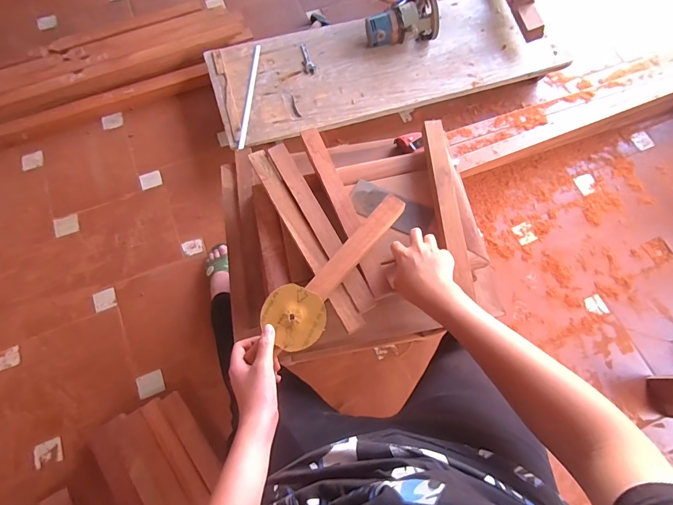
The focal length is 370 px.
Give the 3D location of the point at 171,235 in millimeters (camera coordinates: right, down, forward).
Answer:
(-555, -57, 1231)

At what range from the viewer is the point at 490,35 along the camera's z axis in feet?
4.521

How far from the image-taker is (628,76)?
1.411 meters

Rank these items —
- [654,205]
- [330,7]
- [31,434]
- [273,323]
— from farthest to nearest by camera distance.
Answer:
[330,7] → [654,205] → [31,434] → [273,323]

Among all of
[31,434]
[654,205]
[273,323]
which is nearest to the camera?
[273,323]

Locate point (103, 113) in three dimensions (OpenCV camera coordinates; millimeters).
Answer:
(-894, -534, 1402)

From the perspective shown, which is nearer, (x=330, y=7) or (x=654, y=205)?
(x=654, y=205)

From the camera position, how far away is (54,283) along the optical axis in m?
1.174

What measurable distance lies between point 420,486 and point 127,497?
997 millimetres

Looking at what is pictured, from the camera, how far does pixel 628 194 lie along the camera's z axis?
4.209 ft

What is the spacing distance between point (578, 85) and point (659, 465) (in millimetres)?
1591

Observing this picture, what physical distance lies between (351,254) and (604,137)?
1.348 meters

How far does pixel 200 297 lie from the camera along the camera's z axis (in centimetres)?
113.4

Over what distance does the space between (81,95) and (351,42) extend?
40.90 inches

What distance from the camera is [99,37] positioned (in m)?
1.452

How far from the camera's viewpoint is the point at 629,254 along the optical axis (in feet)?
3.995

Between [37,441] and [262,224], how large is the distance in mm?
1009

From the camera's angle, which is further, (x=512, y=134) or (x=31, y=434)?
(x=512, y=134)

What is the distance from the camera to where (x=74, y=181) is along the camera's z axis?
1.328 meters

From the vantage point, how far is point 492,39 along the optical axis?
1.371 meters

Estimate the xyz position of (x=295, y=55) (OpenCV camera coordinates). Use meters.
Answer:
(-0.152, -0.727, 1.350)

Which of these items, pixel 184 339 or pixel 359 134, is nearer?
pixel 184 339

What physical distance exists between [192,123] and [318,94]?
19.78 inches
